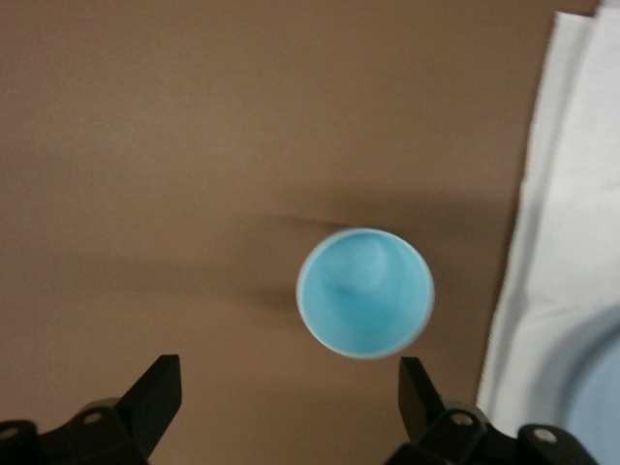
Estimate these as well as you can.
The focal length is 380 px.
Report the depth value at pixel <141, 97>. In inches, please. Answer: 10.8 in.
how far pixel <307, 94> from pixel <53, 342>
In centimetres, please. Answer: 28.5 cm.
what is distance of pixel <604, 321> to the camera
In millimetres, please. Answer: 296 mm.
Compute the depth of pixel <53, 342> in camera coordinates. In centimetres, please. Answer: 30.5 cm.
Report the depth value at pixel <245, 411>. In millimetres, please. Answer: 314 mm.
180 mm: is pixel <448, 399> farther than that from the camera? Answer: Yes.
